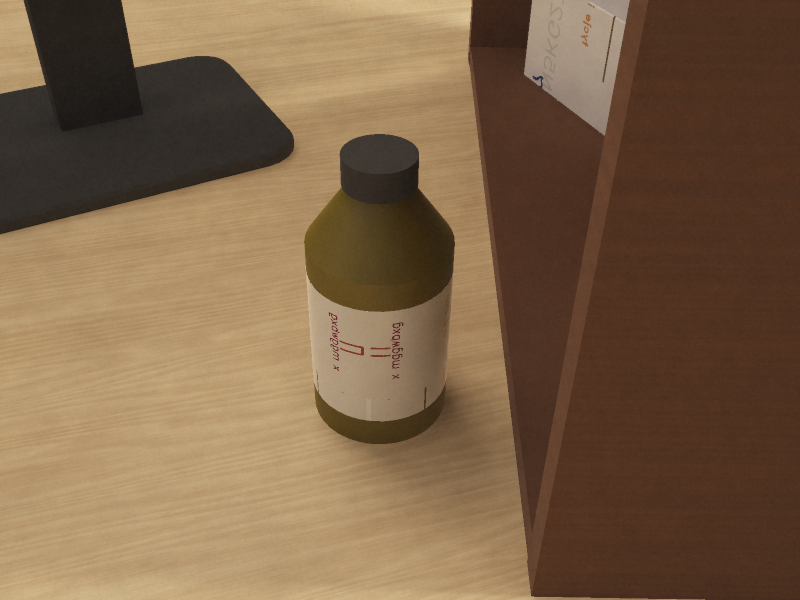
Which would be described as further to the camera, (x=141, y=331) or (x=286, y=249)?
(x=286, y=249)

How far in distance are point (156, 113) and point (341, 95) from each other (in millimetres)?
136

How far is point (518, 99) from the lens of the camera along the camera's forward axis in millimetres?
614

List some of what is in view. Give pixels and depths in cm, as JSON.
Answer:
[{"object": "bottle", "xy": [379, 296], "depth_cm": 33.2}]

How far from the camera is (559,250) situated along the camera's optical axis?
47.5 cm

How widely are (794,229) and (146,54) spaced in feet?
1.958

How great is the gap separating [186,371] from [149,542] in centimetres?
9.7

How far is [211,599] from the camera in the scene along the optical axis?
1.069 feet

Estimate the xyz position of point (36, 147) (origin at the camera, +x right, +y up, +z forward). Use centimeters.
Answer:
(-23.6, 9.9, 56.4)

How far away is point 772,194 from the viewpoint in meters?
0.214

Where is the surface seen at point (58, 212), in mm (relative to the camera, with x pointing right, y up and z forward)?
(-202, 52, 514)

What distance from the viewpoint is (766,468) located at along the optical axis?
280 millimetres

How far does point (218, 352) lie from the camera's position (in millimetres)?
431

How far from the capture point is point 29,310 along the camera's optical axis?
45.3 centimetres

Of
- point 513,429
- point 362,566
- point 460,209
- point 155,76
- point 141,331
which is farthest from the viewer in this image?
point 155,76

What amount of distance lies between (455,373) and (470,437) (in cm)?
4.1

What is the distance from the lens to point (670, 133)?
8.03 inches

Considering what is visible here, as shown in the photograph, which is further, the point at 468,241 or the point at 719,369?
the point at 468,241
